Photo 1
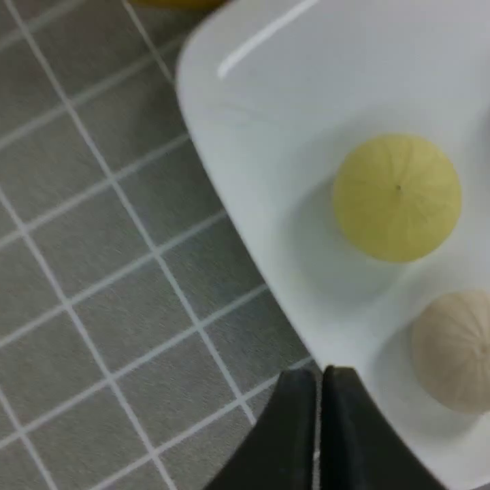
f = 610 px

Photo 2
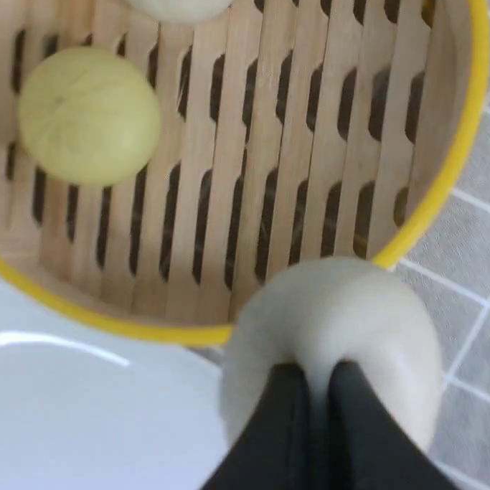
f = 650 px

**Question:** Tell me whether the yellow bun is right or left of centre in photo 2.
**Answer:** Left.

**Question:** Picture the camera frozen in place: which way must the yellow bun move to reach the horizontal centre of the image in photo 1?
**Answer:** Left.

